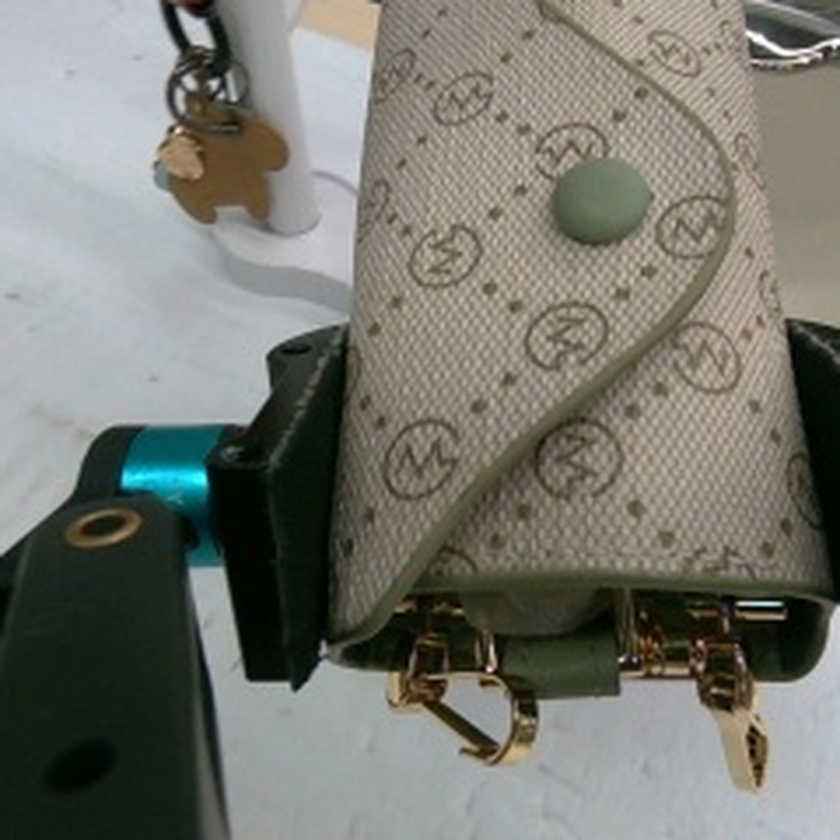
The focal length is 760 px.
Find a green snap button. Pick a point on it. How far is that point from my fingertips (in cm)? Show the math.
Where the fingertips would meet: at (566, 463), depth ≈ 11.2 cm
Green snap button: at (600, 197), depth ≈ 9.1 cm
Ahead = object depth - fingertip depth = 9.1 - 11.2 = -2.1 cm
Right of the fingertips ≈ 0.2 cm
Down from the fingertips ≈ -3.3 cm
Straight-line distance = √(ahead² + right² + down²) = √((-2.1)² + 0.2² + (-3.3)²) = 3.9 cm
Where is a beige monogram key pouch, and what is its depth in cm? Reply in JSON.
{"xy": [561, 330], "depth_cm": 8.9}
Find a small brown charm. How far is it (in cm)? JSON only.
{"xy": [225, 166], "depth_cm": 25.4}
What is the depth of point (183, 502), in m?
0.081
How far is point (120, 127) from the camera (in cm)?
33.6
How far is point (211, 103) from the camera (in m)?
0.232
